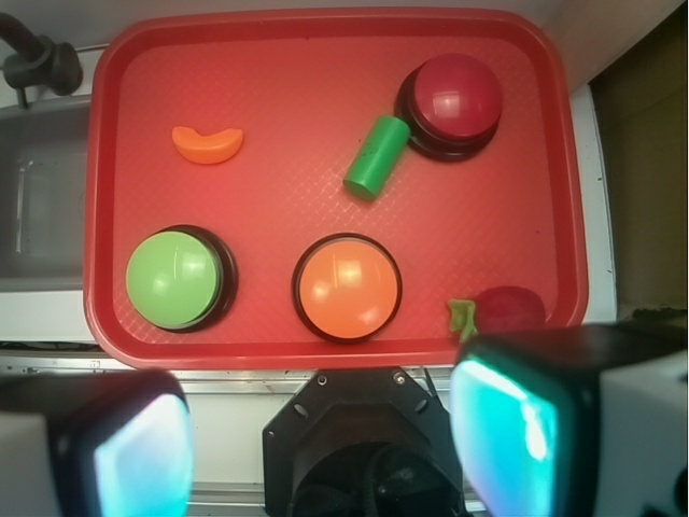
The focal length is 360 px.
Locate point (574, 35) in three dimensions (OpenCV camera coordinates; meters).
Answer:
(0.211, -0.196, 0.277)

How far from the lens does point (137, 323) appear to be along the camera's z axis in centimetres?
29.1

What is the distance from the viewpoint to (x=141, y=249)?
0.855 ft

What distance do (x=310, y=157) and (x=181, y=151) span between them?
0.358ft

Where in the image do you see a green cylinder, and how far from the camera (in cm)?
(376, 157), 27.4 cm

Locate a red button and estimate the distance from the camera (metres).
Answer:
[453,96], 0.269 metres

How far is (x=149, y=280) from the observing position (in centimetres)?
25.9

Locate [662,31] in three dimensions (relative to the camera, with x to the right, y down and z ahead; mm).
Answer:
(253, -175, 223)

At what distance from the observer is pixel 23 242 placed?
31.2 cm

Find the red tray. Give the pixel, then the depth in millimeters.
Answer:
(281, 87), 308 millimeters

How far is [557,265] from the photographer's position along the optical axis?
299mm

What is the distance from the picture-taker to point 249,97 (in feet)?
1.008

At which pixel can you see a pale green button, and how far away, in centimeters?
[173, 280], 25.9 centimeters

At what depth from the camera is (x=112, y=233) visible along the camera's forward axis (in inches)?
11.69

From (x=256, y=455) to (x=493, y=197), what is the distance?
297 millimetres

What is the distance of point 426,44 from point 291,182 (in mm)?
178

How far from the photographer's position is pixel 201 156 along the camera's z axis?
0.964 ft

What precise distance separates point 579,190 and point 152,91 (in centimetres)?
38.3

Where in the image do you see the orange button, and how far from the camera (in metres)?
[349,284], 0.261 metres

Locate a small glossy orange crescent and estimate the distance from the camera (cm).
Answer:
[208, 143], 29.2 cm
